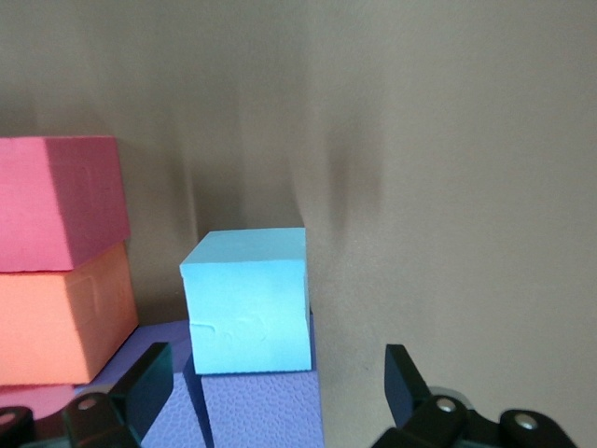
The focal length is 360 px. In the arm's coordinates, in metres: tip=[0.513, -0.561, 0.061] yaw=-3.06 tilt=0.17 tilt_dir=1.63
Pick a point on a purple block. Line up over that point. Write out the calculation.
Purple block: at (261, 411)
Going straight down, the gripper lands at: (280, 352)
Offset right in the picture ~ -0.010 m
Offset up in the picture ~ -0.031 m
Picture right, in the arm's axes = (cos(yaw), sin(yaw)) = (cos(-3.06), sin(-3.06)) = (-0.997, -0.082)
Picture up, in the arm's axes = (-sin(yaw), cos(yaw)) = (0.082, -0.997)
Move = offset right * picture right + offset up * picture up = -0.010 * (-0.997, -0.082) + (-0.031) * (0.082, -0.997) = (0.007, 0.032) m
New position = tip + move = (0.513, -0.561) + (0.007, 0.032) = (0.520, -0.529) m
Distance to move = sqrt(0.007**2 + 0.032**2) = 0.033 m
Lined up before moving (within 0.02 m)? 0.033 >= 0.02, so no
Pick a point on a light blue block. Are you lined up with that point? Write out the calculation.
Light blue block: at (247, 301)
Going straight down, the gripper lands at: (280, 352)
Offset right in the picture ~ -0.014 m
Offset up in the picture ~ 0.027 m
Picture right, in the arm's axes = (cos(yaw), sin(yaw)) = (cos(-3.06), sin(-3.06)) = (-0.997, -0.082)
Picture up, in the arm's axes = (-sin(yaw), cos(yaw)) = (0.082, -0.997)
Move = offset right * picture right + offset up * picture up = -0.014 * (-0.997, -0.082) + 0.027 * (0.082, -0.997) = (0.016, -0.026) m
New position = tip + move = (0.513, -0.561) + (0.016, -0.026) = (0.529, -0.587) m
Distance to move = sqrt(0.016**2 + (-0.026)**2) = 0.031 m
Lined up (within 0.02 m)? 0.031 >= 0.02, so no
